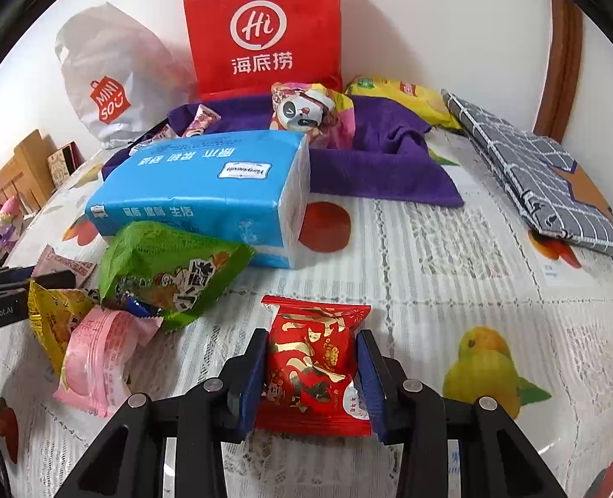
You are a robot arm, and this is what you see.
What is the direct line distance between the tissue pack at 207,194 and pixel 483,351?
a) 171 millimeters
b) 61 millimeters
c) 37 millimeters
d) 102 millimeters
a
Which of the two, the tissue pack at 207,194 or the red packet at 314,363, is further from the camera?
a) the tissue pack
b) the red packet
a
Estimate how far from the lens pixel 466,210 is.
a) 1227 millimeters
b) 193 millimeters
c) 358 millimeters
d) 663 millimeters
b
distance camera pixel 308,357
a) 95 millimeters
b) 195 millimeters
c) 402 millimeters
a
Which lies at a shorter distance from the camera: pixel 352,381 or pixel 374,89?
a) pixel 374,89
b) pixel 352,381
b
Please tell me the depth of pixel 190,410 as seen from the camera.
a) 60 millimeters
b) 35 millimeters
c) 21 millimeters
a
Where along the depth axis is pixel 523,333, counting from the camera?
a) 22 millimeters
b) 66 millimeters
c) 115 millimeters
d) 38 millimeters
c
